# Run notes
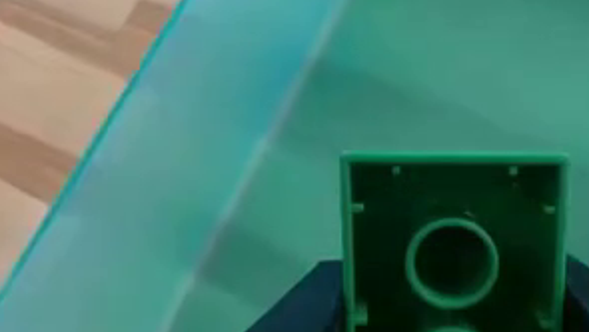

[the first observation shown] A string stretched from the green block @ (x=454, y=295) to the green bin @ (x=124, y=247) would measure 9.3 cm.
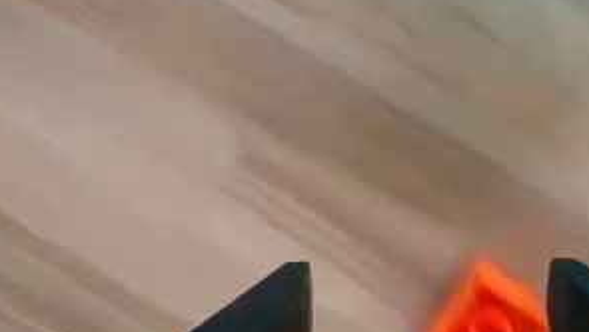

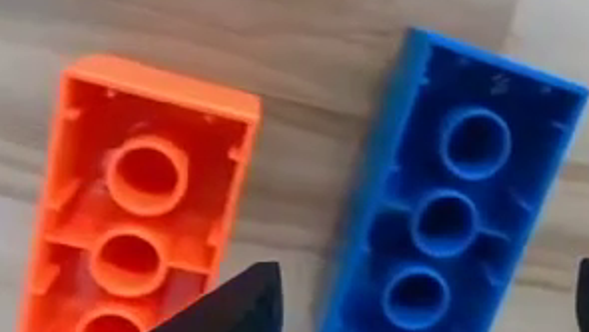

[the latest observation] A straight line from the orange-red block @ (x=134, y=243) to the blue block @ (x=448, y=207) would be 5.9 cm long.
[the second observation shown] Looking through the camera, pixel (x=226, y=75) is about 23.6 cm away.
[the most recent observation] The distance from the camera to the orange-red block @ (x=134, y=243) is 12.2 cm.
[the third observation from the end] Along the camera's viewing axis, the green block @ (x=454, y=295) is 8.8 cm out.
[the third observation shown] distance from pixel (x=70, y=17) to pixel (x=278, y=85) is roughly 4.2 cm
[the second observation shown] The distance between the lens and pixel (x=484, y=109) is 21.7 cm.
